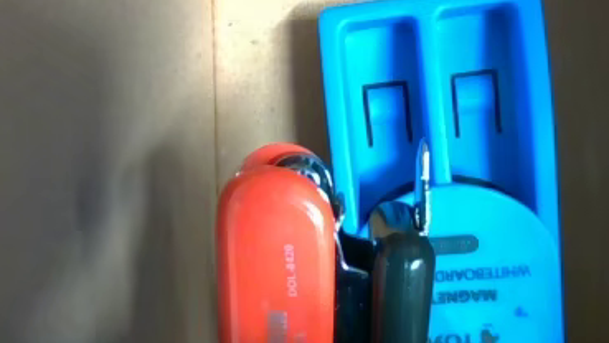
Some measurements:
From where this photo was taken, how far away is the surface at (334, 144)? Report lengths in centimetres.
13.3 cm

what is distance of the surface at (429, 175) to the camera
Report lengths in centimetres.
12.8 cm

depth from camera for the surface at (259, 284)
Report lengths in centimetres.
6.8 cm

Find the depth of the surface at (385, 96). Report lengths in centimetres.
13.5 cm

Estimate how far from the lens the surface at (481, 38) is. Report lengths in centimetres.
12.9 cm

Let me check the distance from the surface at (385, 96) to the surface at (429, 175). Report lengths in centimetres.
2.3 cm

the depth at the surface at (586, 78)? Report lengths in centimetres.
14.2 cm

